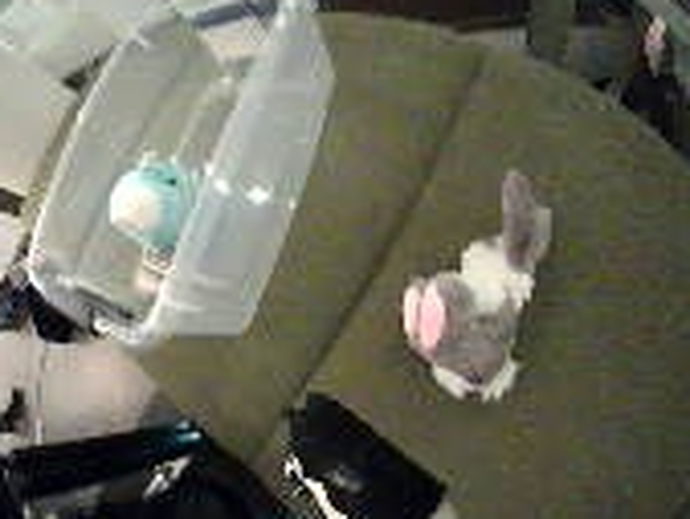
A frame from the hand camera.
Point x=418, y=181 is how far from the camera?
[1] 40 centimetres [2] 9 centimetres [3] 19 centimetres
1
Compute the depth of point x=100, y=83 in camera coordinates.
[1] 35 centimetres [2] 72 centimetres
1
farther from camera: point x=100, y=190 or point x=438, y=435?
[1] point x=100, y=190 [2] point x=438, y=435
1
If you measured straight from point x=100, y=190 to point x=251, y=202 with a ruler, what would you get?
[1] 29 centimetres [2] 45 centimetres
1
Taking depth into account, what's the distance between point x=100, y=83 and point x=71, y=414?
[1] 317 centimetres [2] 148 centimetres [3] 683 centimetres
2
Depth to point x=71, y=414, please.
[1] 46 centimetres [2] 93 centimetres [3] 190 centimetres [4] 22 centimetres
2
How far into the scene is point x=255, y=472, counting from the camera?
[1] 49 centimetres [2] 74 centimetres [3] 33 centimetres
3
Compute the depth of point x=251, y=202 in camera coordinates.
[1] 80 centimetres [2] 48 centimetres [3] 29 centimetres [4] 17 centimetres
3
